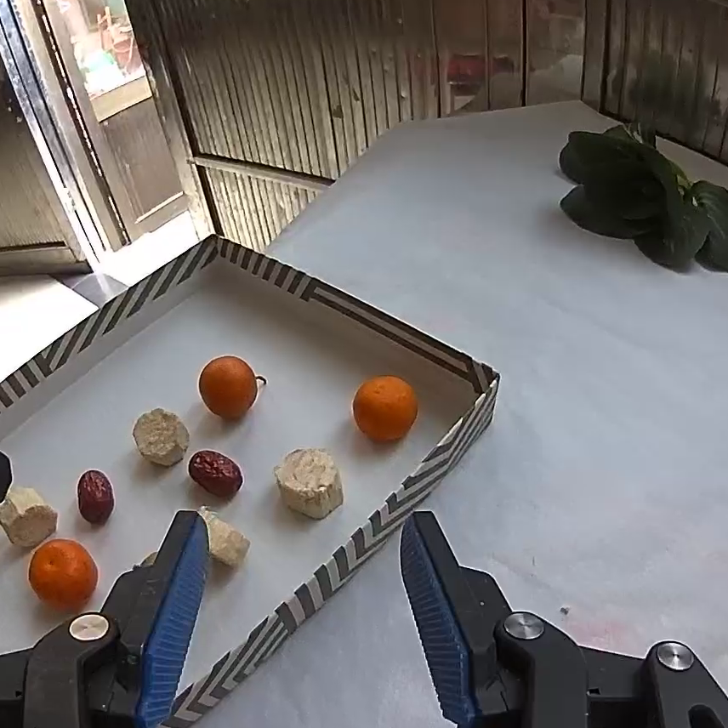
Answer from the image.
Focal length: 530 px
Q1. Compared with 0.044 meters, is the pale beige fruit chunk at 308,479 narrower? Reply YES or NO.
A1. YES

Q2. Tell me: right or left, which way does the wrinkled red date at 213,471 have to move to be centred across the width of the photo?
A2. right

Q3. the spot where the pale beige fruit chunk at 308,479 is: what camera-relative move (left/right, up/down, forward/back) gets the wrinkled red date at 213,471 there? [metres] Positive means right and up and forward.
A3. (+0.045, -0.001, -0.015)

